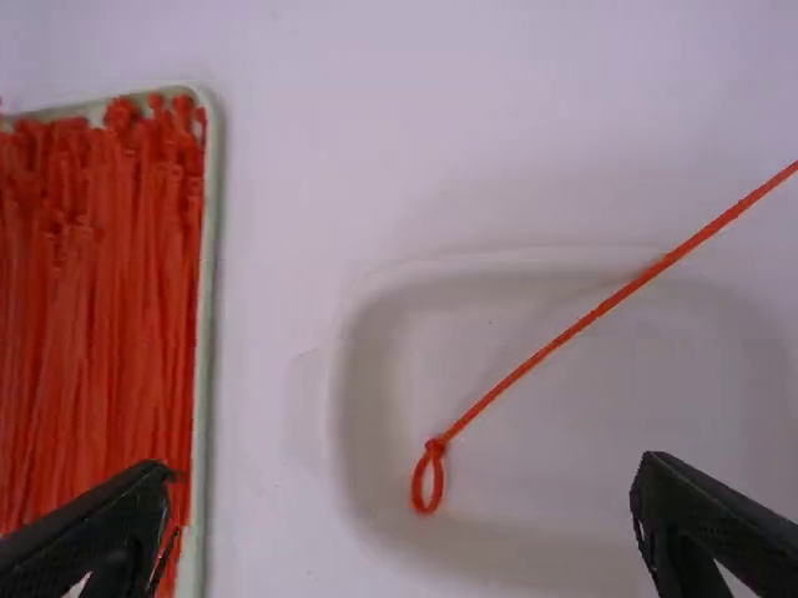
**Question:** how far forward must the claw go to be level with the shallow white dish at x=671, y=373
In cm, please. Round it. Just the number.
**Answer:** 11

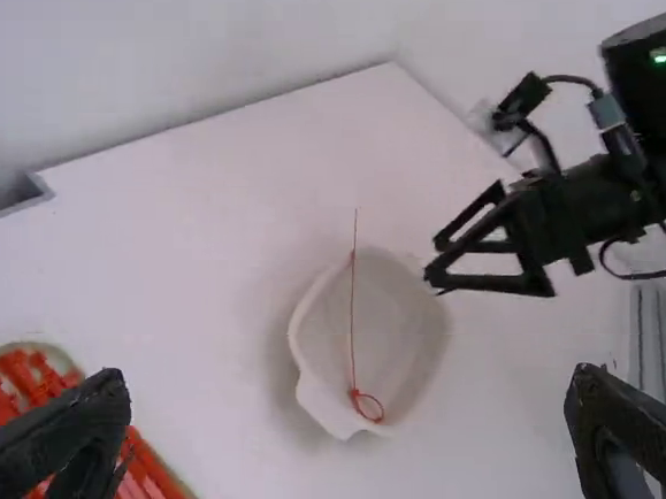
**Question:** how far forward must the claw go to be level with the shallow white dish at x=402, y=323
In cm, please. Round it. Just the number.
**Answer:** 33

